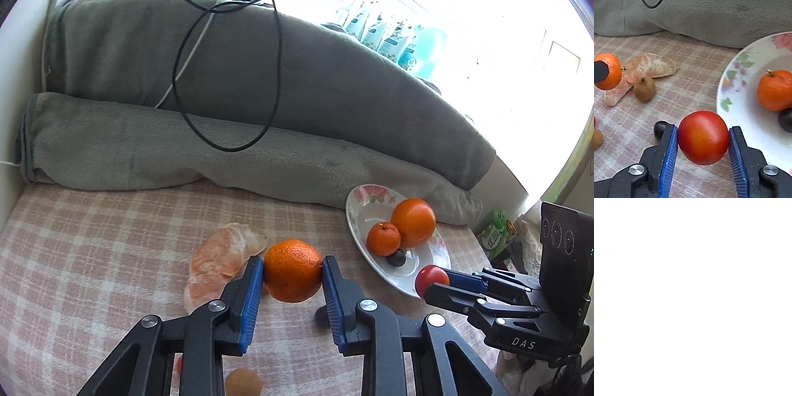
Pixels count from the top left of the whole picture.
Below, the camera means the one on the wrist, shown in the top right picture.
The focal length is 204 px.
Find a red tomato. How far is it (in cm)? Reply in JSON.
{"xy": [703, 137], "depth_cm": 10.8}
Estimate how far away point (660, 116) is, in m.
0.227
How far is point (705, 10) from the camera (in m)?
0.255
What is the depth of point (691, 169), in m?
0.180
